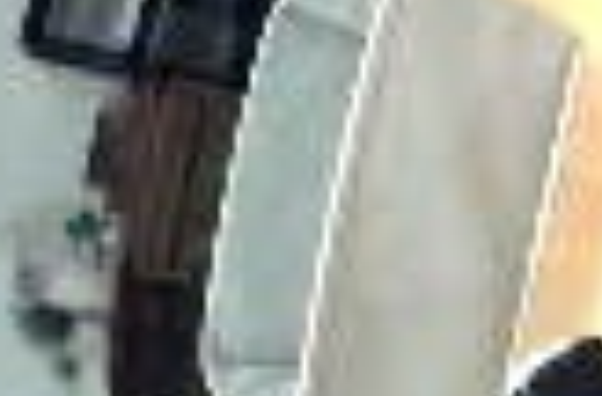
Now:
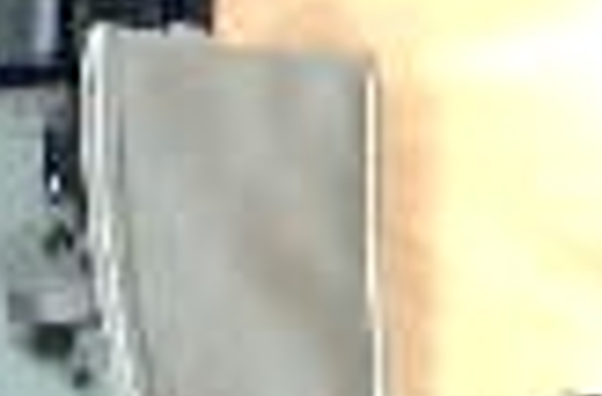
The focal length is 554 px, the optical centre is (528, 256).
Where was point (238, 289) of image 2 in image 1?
[444, 183]
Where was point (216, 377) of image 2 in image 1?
[401, 259]
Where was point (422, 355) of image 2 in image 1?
[587, 288]
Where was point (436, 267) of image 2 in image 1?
out of view
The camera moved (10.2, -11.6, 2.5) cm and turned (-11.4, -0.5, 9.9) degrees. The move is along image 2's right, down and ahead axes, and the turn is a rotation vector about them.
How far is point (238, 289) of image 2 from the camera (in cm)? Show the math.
In image 1: (444, 183)
Lens distortion: too large to triangulate
Depth ≈ 28.6 cm
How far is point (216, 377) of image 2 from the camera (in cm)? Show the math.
In image 1: (401, 259)
Lens distortion: too large to triangulate
Depth ≈ 28.4 cm
